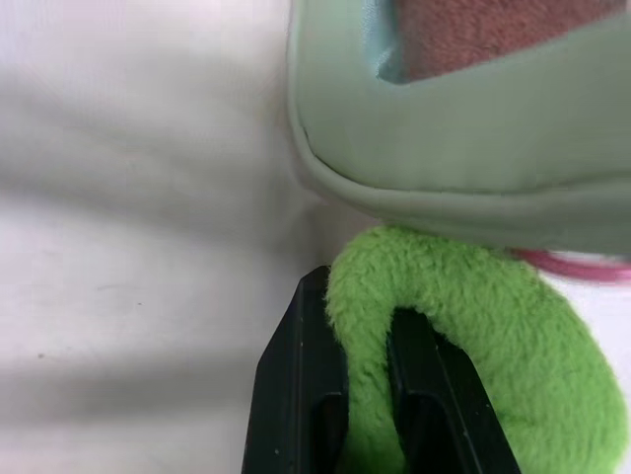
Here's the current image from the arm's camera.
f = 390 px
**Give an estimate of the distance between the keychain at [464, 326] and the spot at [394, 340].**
1.5 cm

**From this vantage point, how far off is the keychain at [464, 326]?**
7.0 cm

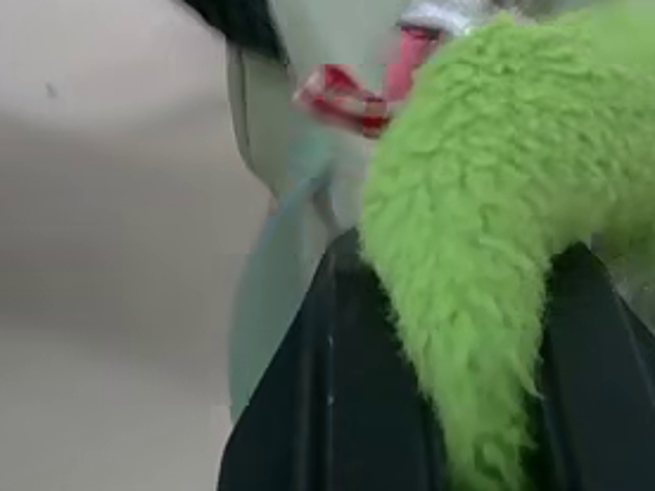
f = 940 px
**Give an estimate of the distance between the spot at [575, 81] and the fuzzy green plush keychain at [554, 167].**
1.0 cm

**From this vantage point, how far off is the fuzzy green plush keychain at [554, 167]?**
7.8 cm

